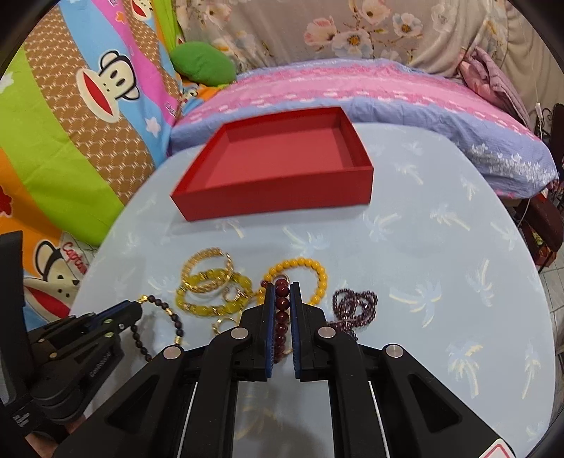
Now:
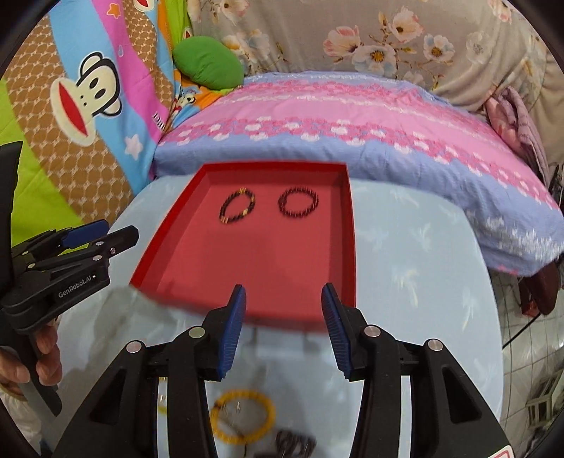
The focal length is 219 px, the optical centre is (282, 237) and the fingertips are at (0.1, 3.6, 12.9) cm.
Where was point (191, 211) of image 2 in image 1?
[216, 160]
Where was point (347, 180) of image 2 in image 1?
[345, 117]
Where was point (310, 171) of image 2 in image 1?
[313, 116]
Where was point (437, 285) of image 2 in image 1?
[435, 173]
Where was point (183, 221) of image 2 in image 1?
[211, 165]
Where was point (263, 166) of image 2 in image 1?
[274, 117]
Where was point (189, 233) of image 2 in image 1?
[217, 172]
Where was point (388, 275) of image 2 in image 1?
[393, 168]
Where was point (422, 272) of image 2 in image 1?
[420, 167]
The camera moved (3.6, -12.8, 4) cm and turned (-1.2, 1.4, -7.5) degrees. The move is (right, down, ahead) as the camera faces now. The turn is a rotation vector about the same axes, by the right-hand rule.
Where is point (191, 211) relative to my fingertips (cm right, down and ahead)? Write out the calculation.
Same point in image 1: (216, 160)
Lens distortion: too large to triangulate
Depth ≈ 32.6 cm
Right of the camera ≈ -14.5 cm
Down from the camera ≈ -4.1 cm
Offset = (right, down, depth) − fingertips = (-14.5, -4.1, 32.6) − (0.1, 3.6, 12.9) = (-14.6, -7.7, 19.7) cm
Would closing now pinch that exact spot? no
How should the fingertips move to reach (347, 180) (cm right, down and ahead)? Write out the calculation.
Same point in image 1: (345, 117)
Lens distortion: too large to triangulate
Depth ≈ 29.1 cm
Right of the camera ≈ 9.0 cm
Down from the camera ≈ -7.9 cm
Offset = (right, down, depth) − fingertips = (9.0, -7.9, 29.1) − (0.1, 3.6, 12.9) = (8.9, -11.5, 16.2) cm
Would closing now pinch that exact spot? no
